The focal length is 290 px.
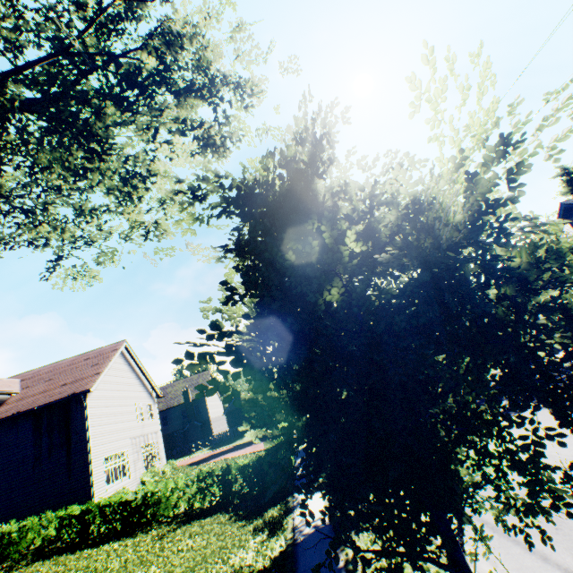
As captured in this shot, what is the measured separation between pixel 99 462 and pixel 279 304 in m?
21.6

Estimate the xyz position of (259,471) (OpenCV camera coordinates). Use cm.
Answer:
(-128, 866, 1341)

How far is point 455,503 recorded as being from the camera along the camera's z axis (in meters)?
2.61

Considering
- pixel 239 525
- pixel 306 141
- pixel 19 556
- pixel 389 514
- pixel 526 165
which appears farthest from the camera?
pixel 19 556

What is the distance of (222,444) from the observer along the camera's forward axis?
39.3 metres

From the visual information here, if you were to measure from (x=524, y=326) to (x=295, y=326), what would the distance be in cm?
189

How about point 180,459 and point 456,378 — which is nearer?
point 456,378

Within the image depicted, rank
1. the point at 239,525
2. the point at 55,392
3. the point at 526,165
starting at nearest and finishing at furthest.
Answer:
1. the point at 526,165
2. the point at 239,525
3. the point at 55,392

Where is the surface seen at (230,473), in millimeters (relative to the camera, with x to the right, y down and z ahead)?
(-2657, 8862, 13602)

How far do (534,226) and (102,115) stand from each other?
7103 mm

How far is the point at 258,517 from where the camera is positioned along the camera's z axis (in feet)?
34.8

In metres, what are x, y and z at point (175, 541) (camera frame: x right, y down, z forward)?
(-3.96, 9.12, 10.26)

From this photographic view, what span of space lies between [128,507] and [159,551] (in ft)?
17.8

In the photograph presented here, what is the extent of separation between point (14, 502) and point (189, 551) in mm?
14911

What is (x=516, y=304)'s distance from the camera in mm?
2357

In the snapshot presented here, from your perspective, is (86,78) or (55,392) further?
(55,392)

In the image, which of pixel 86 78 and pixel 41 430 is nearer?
pixel 86 78

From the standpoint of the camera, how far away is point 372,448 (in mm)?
2770

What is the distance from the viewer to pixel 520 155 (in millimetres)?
2096

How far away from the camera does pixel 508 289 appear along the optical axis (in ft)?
8.42

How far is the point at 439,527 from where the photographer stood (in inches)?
99.0

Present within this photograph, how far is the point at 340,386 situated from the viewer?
2.38 metres

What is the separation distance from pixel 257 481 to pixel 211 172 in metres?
14.3
